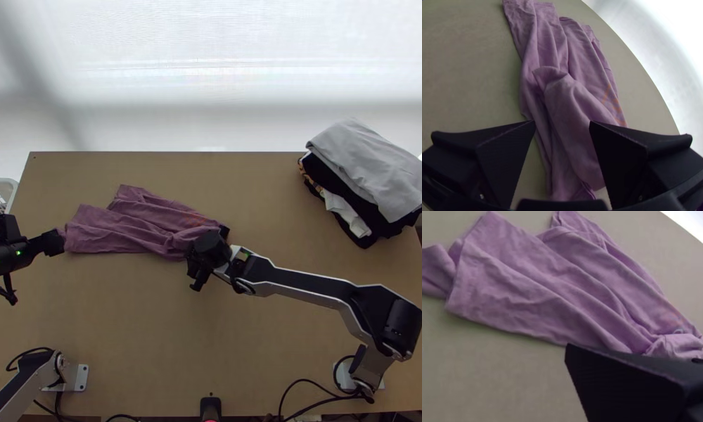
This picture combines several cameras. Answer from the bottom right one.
Of the shirt located at x=545, y=282 and the spot at pixel x=650, y=230, the one sitting further away is the spot at pixel x=650, y=230.
Between the shirt located at x=545, y=282 and the spot at pixel x=486, y=259, the distance is 8.3 centimeters.
In this image, the depth of the spot at pixel x=439, y=264 is roughly 24.6 centimeters.
The spot at pixel x=632, y=279 lies at roughly 38.1 centimeters from the camera.
The estimated depth of the spot at pixel x=624, y=226 from the camera is 44.7 centimeters.
The distance between the camera and the spot at pixel x=516, y=290 comes out to 28.5 centimeters.
In this image, the depth of the spot at pixel x=527, y=291 is roughly 29.0 centimeters.
The spot at pixel x=486, y=259 lies at roughly 27.0 centimeters from the camera.
